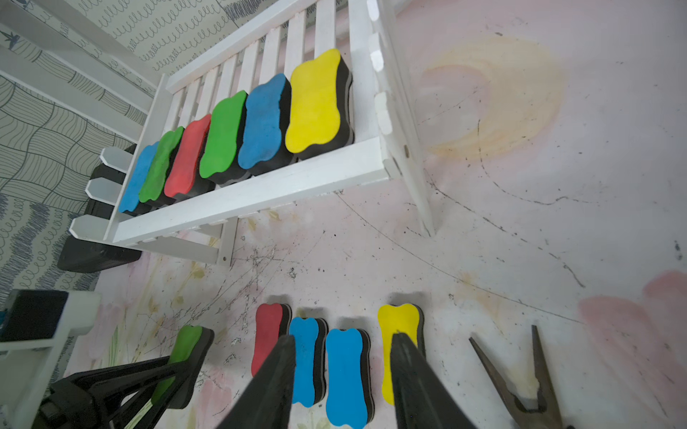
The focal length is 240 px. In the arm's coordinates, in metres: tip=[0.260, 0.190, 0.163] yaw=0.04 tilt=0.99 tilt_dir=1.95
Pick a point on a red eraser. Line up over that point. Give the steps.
Red eraser: at (180, 182)
Spot straight below the gripper: (416, 339)
Gap right in the picture ≈ -0.141 m
Gap up in the picture ≈ 0.104 m
Picture right, in the arm's axes = (cos(yaw), sin(yaw)) = (cos(0.04), sin(0.04)) = (0.999, 0.040)
Picture up, in the arm's axes = (-sin(yaw), cos(yaw)) = (-0.040, 0.999)
Move = gap right × picture right + gap up × picture up = -0.141 × (0.999, 0.040) + 0.104 × (-0.040, 0.999) = (-0.145, 0.098) m
New position = tip + move = (0.260, 0.190) + (-0.145, 0.098) = (0.115, 0.288) m
Length of the move = √((-0.145)² + 0.098²) = 0.175 m
Lined up before the move (within 0.02 m)? 0.175 ≥ 0.02, so no
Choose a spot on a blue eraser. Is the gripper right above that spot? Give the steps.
Blue eraser: at (349, 399)
Spot straight below the gripper: (416, 339)
Gap right in the picture ≈ -0.059 m
Gap up in the picture ≈ -0.045 m
Picture right, in the arm's axes = (cos(yaw), sin(yaw)) = (cos(0.04), sin(0.04)) = (0.999, 0.040)
Picture up, in the arm's axes = (-sin(yaw), cos(yaw)) = (-0.040, 0.999)
Move = gap right × picture right + gap up × picture up = -0.059 × (0.999, 0.040) + (-0.045) × (-0.040, 0.999) = (-0.057, -0.047) m
New position = tip + move = (0.260, 0.190) + (-0.057, -0.047) = (0.203, 0.143) m
Length of the move = √((-0.057)² + (-0.047)²) = 0.074 m
Lined up (within 0.02 m)? 0.074 ≥ 0.02, so no
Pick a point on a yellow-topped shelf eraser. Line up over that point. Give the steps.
Yellow-topped shelf eraser: at (320, 131)
Spot straight below the gripper: (416, 339)
Gap right in the picture ≈ -0.011 m
Gap up in the picture ≈ 0.102 m
Picture right, in the arm's axes = (cos(yaw), sin(yaw)) = (cos(0.04), sin(0.04)) = (0.999, 0.040)
Picture up, in the arm's axes = (-sin(yaw), cos(yaw)) = (-0.040, 0.999)
Move = gap right × picture right + gap up × picture up = -0.011 × (0.999, 0.040) + 0.102 × (-0.040, 0.999) = (-0.015, 0.101) m
New position = tip + move = (0.260, 0.190) + (-0.015, 0.101) = (0.245, 0.291) m
Length of the move = √((-0.015)² + 0.101²) = 0.102 m
Lined up before the move (within 0.02 m)? 0.102 ≥ 0.02, so no
